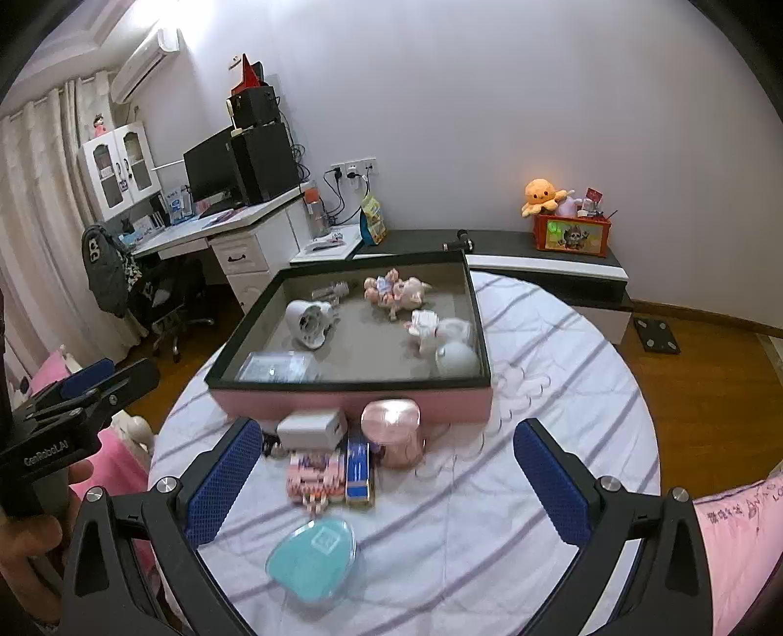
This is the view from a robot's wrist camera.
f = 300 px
> Looking at this photo, what's the depth of the rose-gold cylinder at pixel [390, 422] in cm?
21.5 centimetres
> Give your best guess for how wide the rose-gold cylinder at pixel [390, 422] is. Measure in cm.
3.9 centimetres
